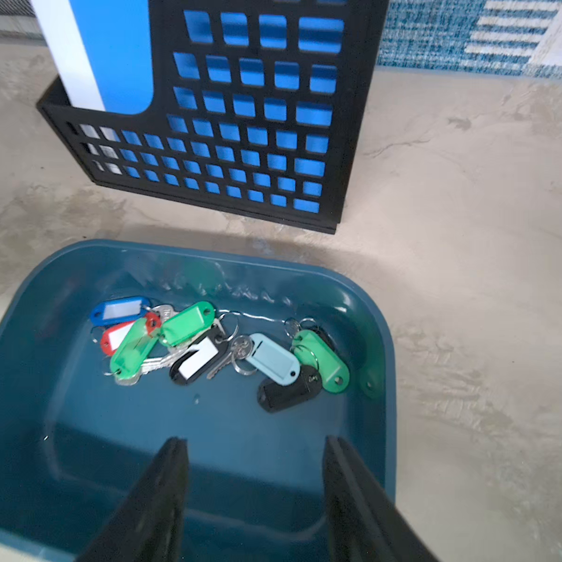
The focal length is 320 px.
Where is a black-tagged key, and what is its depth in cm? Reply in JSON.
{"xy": [276, 396], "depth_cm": 23.3}
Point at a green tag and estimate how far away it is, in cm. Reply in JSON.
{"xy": [314, 354], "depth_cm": 23.5}
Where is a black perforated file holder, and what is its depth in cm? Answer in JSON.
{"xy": [242, 139], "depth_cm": 22.8}
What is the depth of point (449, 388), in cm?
22.7
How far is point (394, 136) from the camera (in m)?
0.328
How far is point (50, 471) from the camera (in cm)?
22.5
